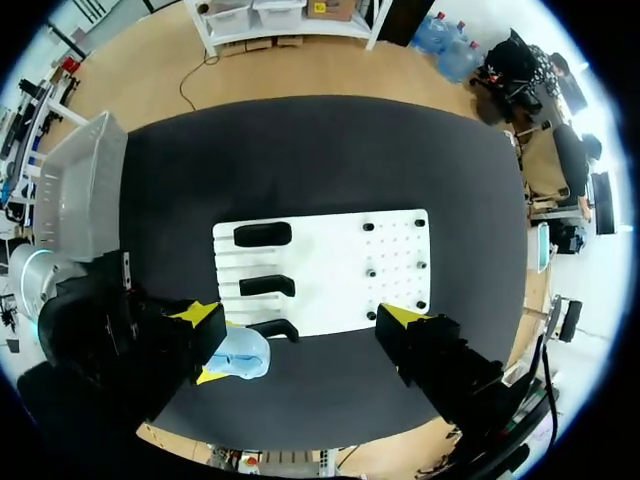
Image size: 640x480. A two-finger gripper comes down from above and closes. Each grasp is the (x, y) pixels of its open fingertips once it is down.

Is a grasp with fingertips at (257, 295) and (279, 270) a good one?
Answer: No

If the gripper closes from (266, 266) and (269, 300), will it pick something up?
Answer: Yes

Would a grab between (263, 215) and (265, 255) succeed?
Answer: Yes

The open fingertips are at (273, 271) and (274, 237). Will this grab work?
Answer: No

